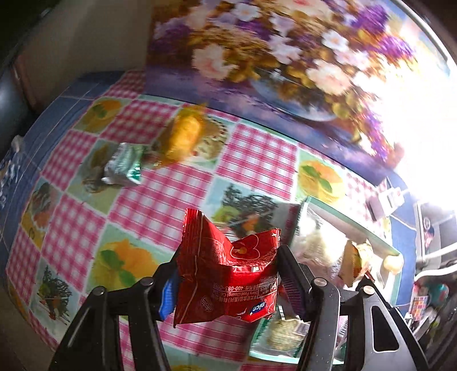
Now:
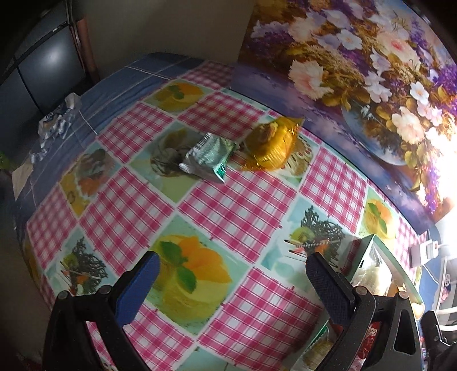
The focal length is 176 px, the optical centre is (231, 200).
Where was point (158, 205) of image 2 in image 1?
[93, 220]
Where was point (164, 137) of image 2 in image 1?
[90, 157]
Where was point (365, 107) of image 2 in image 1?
[274, 71]
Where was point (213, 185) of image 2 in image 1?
[133, 190]
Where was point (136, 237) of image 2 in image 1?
[83, 252]
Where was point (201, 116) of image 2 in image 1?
[120, 128]
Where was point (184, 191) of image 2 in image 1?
[111, 201]
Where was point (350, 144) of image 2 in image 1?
[268, 113]
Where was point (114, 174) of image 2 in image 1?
[58, 203]
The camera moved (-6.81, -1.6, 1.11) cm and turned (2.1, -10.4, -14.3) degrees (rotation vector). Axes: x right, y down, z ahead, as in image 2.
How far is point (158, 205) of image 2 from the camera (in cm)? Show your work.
Match in image 1: (93, 220)
Lens distortion: too large to triangulate
Depth ≈ 22.3 cm
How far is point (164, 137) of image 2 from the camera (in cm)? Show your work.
Match in image 1: (90, 157)
Lens distortion: too large to triangulate
Depth ≈ 26.9 cm
